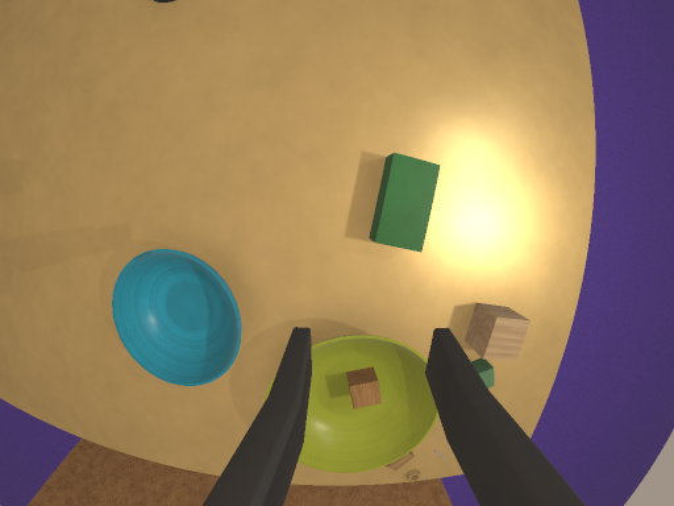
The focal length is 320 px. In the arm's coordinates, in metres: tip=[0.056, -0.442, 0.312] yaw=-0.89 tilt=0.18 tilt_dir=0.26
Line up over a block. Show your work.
Block: at (404, 202)
Spot straight below the gripper: (331, 244)
Error right in the picture ~ 0.066 m
Error up in the picture ~ 0.046 m
Picture right, in the arm's axes = (cos(yaw), sin(yaw)) = (cos(-0.89), sin(-0.89)) = (0.629, -0.777)
Picture up, in the arm's axes = (-sin(yaw), cos(yaw)) = (0.777, 0.629)
Move = error right * picture right + error up * picture up = 0.066 * (0.629, -0.777) + 0.046 * (0.777, 0.629) = (0.077, -0.022) m
New position = tip + move = (0.056, -0.442) + (0.077, -0.022) = (0.133, -0.464) m
Distance to move = sqrt(0.077**2 + (-0.022)**2) = 0.080 m
Lined up before the move (within 0.02 m)? 0.080 >= 0.02, so no
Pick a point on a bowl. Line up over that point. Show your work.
Bowl: at (177, 316)
Spot straight below the gripper: (331, 244)
Error right in the picture ~ -0.177 m
Error up in the picture ~ -0.085 m
Picture right, in the arm's axes = (cos(yaw), sin(yaw)) = (cos(-0.89), sin(-0.89)) = (0.629, -0.777)
Picture up, in the arm's axes = (-sin(yaw), cos(yaw)) = (0.777, 0.629)
Move = error right * picture right + error up * picture up = -0.177 * (0.629, -0.777) + (-0.085) * (0.777, 0.629) = (-0.177, 0.084) m
New position = tip + move = (0.056, -0.442) + (-0.177, 0.084) = (-0.121, -0.358) m
Distance to move = sqrt((-0.177)**2 + 0.084**2) = 0.196 m
Lined up before the move (within 0.02 m)? 0.196 >= 0.02, so no
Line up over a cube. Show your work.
Cube: at (363, 388)
Spot straight below the gripper: (331, 244)
Error right in the picture ~ 0.035 m
Error up in the picture ~ -0.151 m
Picture right, in the arm's axes = (cos(yaw), sin(yaw)) = (cos(-0.89), sin(-0.89)) = (0.629, -0.777)
Picture up, in the arm's axes = (-sin(yaw), cos(yaw)) = (0.777, 0.629)
Move = error right * picture right + error up * picture up = 0.035 * (0.629, -0.777) + (-0.151) * (0.777, 0.629) = (-0.095, -0.122) m
New position = tip + move = (0.056, -0.442) + (-0.095, -0.122) = (-0.039, -0.564) m
Distance to move = sqrt((-0.095)**2 + (-0.122)**2) = 0.155 m
Lined up before the move (within 0.02 m)? 0.155 >= 0.02, so no
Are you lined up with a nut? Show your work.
Nut: at (414, 475)
Spot straight below the gripper: (331, 244)
Error right in the picture ~ 0.129 m
Error up in the picture ~ -0.345 m
Picture right, in the arm's axes = (cos(yaw), sin(yaw)) = (cos(-0.89), sin(-0.89)) = (0.629, -0.777)
Picture up, in the arm's axes = (-sin(yaw), cos(yaw)) = (0.777, 0.629)
Move = error right * picture right + error up * picture up = 0.129 * (0.629, -0.777) + (-0.345) * (0.777, 0.629) = (-0.187, -0.317) m
New position = tip + move = (0.056, -0.442) + (-0.187, -0.317) = (-0.131, -0.759) m
Distance to move = sqrt((-0.187)**2 + (-0.317)**2) = 0.368 m
Lined up (within 0.02 m)? 0.368 >= 0.02, so no
